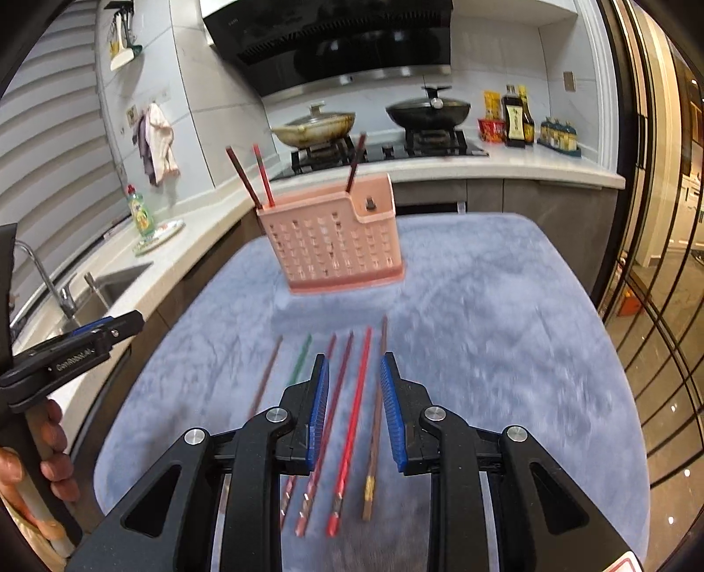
Work out whether the surface at 427,241 or the surface at 374,69 is the more distant one. surface at 374,69
How far does the surface at 507,393 sit from the surface at 217,281? I need it in centimetres. Roughly is fine. 56
The surface at 481,221: less than 20cm from camera? True or false? False.
Any idea how far the surface at 297,354 is from the surface at 481,221? I need it in centimetres. Roughly is fine. 43
Tell me how far into the scene the surface at 174,284 sits, measured from the camera. I need it in centimetres. Roughly is fine. 51
Along the viewing direction, how far away is the surface at 297,354? I need it in centimetres. Roughly is fine. 33
Is the surface at 217,281 less than 30cm away from where the picture was taken? True or false? False.
